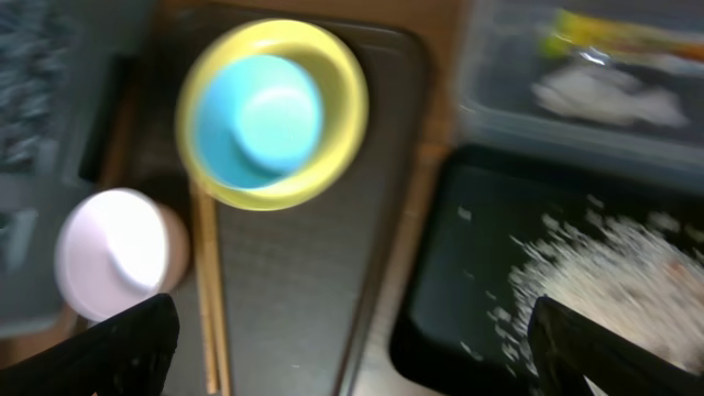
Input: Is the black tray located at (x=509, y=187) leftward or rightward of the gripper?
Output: Right.
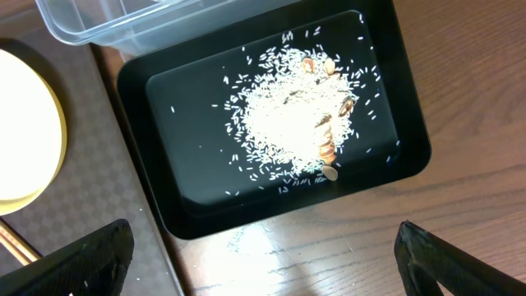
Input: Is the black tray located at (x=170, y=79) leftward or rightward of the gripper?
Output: Left.
